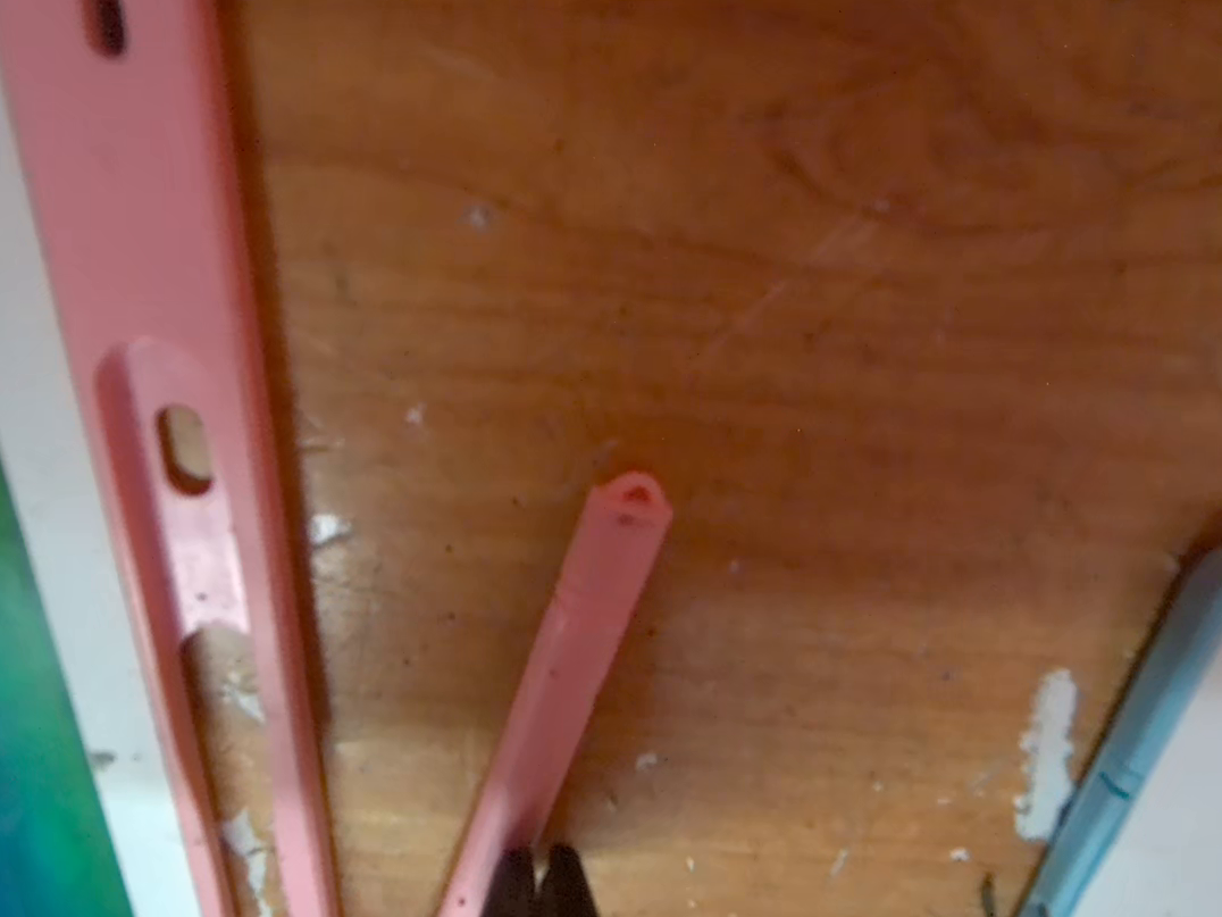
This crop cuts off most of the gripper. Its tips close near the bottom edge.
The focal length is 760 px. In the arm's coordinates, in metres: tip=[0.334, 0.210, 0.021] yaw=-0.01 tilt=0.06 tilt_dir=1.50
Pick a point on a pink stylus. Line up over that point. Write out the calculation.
Pink stylus: at (619, 533)
Where the gripper would land: (550, 866)
Offset right in the picture ≈ 0.007 m
Offset up in the picture ≈ 0.047 m
Picture right, in the arm's axes = (cos(yaw), sin(yaw)) = (cos(-0.01), sin(-0.01)) = (1.000, -0.010)
Picture up, in the arm's axes = (-sin(yaw), cos(yaw)) = (0.010, 1.000)
Move = offset right * picture right + offset up * picture up = 0.007 * (1.000, -0.010) + 0.047 * (0.010, 1.000) = (0.007, 0.047) m
Goal = tip + move = (0.334, 0.210) + (0.007, 0.047) = (0.341, 0.257) m
Length of the move = sqrt(0.007^2 + 0.047^2) = 0.048 m
Already lined up (within 0.02 m)? 0.048 >= 0.02, so no
